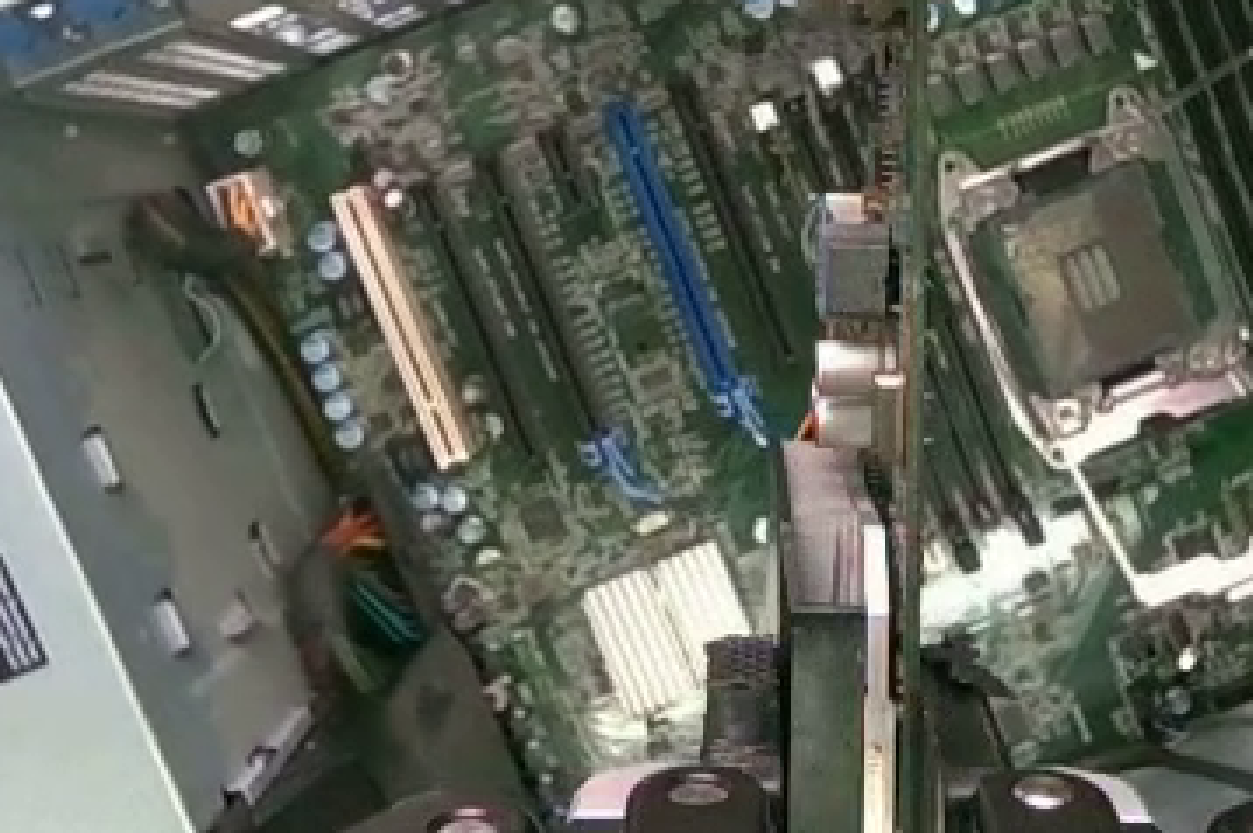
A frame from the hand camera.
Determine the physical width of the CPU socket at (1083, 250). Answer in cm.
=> ~7.9 centimeters
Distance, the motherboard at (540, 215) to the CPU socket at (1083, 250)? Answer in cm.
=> ~16.4 centimeters
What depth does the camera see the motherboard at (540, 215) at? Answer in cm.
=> ~41.1 centimeters
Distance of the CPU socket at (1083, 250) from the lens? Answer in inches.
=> ~16.5 inches
